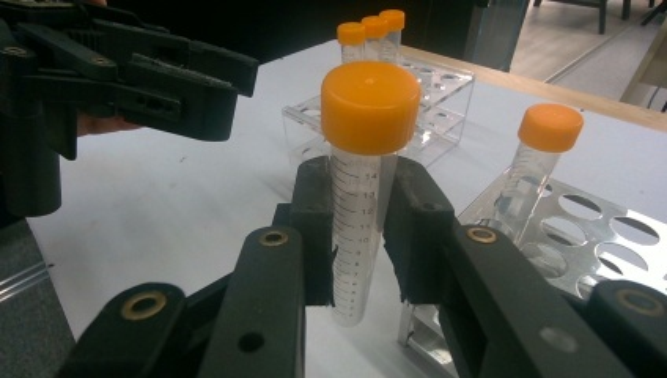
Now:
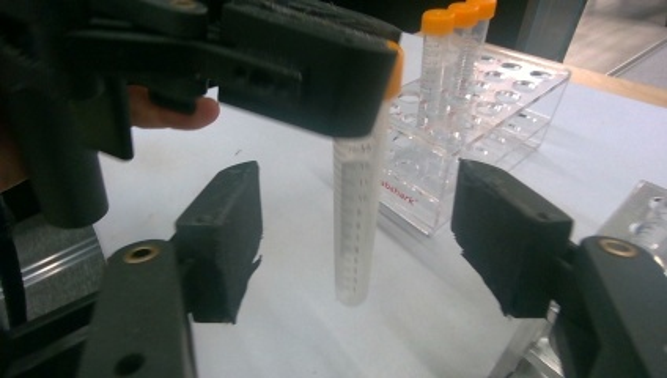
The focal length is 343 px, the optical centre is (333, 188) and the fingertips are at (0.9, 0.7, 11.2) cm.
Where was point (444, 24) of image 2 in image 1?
[356, 35]
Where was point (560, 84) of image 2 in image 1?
[466, 85]
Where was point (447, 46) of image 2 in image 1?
[362, 54]
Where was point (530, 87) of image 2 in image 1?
[441, 89]
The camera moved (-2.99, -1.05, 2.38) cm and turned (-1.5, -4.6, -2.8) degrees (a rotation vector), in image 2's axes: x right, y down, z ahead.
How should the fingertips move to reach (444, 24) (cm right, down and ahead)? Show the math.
Same point in image 1: (356, 35)
Lens distortion: small
Without the rotation = (356, 35) rotated by (1.5, 4.6, 2.8) degrees = (392, 25)
Disparity in x = 392 - 444 = -52 px
Pixels from centre = 392 - 333 = 59 px
Depth = (focal length × move right - pixels from centre × move ahead) / disparity = (343 × (-2.99) - 59 × 2.38) / (-52) = (-1025.57 - 140.42) / (-52) = -1165.99 / (-52) = 22.4 cm
Right of the camera ≈ 7.4 cm
Down from the camera ≈ -10.9 cm
From the fingertips = (right, down, depth) - fingertips = (7.4, -10.9, 22.4) - (0.9, 0.7, 11.2) = (6.5, -11.6, 11.2) cm
Would closing now pinch that exact spot? no
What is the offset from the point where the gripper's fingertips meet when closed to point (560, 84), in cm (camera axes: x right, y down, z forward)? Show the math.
Same point in image 1: (466, 85)
Lens distortion: small
Without the rotation = (466, 85) rotated by (1.5, 4.6, 2.8) degrees = (505, 79)
Disparity in x = 505 - 560 = -55 px
Pixels from centre = 505 - 333 = 172 px
Depth = (focal length × move right - pixels from centre × move ahead) / disparity = (343 × (-2.99) - 172 × 2.38) / (-55) = (-1025.57 - 409.36) / (-55) = -1434.93 / (-55) = 26.1 cm
Right of the camera ≈ 17.5 cm
Down from the camera ≈ -8.1 cm
From the fingertips = (right, down, depth) - fingertips = (17.5, -8.1, 26.1) - (0.9, 0.7, 11.2) = (16.6, -8.8, 14.9) cm
Would closing now pinch that exact spot? no
